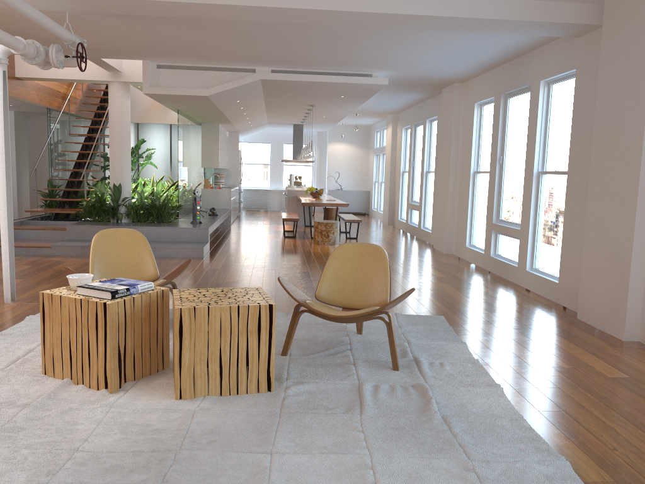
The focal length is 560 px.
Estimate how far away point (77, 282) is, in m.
3.337
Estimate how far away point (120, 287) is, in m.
3.293
